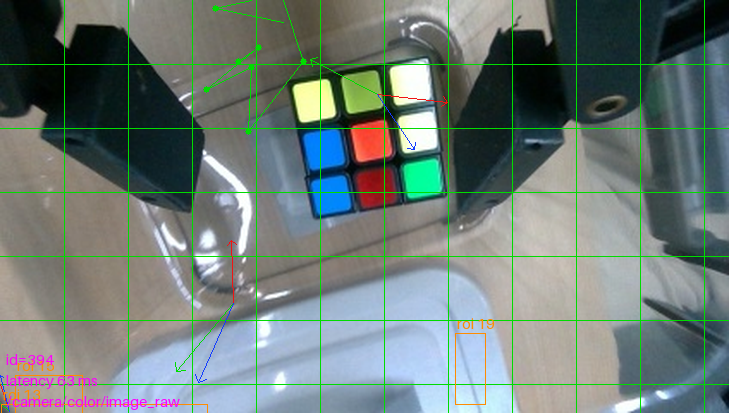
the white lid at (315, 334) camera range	22.9cm
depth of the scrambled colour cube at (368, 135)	14.7cm
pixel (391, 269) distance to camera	22.0cm
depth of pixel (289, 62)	19.8cm
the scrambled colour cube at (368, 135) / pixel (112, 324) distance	20.1cm
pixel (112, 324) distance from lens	22.6cm
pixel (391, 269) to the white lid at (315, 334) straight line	6.2cm
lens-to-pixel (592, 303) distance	22.9cm
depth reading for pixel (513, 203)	21.5cm
